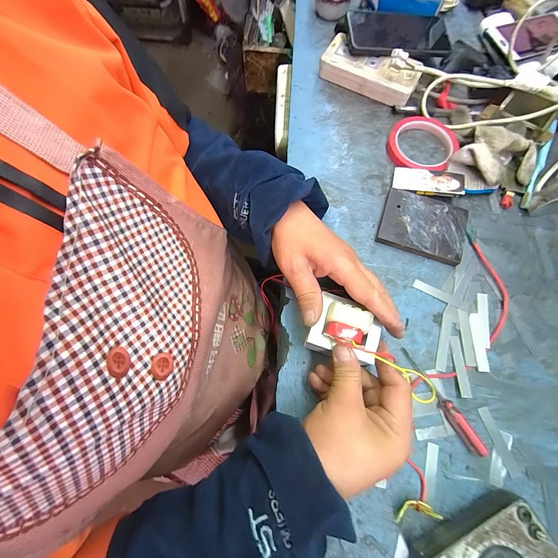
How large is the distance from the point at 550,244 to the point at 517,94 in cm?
22.0

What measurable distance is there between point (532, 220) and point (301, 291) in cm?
34.9

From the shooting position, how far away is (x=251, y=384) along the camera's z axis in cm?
34.8

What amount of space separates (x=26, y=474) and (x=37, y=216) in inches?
4.77

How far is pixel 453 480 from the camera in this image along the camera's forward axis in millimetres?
270

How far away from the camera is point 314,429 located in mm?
216

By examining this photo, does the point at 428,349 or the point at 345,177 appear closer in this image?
the point at 428,349

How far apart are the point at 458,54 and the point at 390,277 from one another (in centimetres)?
40.1

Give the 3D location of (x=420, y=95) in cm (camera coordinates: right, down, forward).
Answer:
(22.3, -28.8, 42.4)

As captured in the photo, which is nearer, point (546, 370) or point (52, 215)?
point (52, 215)

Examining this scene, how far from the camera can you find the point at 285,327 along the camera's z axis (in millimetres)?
316

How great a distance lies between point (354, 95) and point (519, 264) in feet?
1.132

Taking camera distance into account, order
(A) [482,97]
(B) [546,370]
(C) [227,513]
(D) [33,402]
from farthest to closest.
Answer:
1. (A) [482,97]
2. (B) [546,370]
3. (C) [227,513]
4. (D) [33,402]

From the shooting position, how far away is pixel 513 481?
26.9 cm

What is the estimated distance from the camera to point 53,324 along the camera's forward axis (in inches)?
4.88

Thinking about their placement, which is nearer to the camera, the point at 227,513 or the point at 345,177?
the point at 227,513

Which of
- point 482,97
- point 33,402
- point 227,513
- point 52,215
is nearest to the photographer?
point 33,402

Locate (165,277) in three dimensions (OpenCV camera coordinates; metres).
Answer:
(-0.082, -0.001, 0.195)

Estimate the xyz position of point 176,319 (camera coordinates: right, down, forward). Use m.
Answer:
(-0.074, 0.029, 0.195)

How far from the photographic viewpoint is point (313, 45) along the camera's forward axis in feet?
1.547

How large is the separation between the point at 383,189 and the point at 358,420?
0.301 metres

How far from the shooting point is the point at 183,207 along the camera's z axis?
22.3cm

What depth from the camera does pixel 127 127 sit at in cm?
18.0
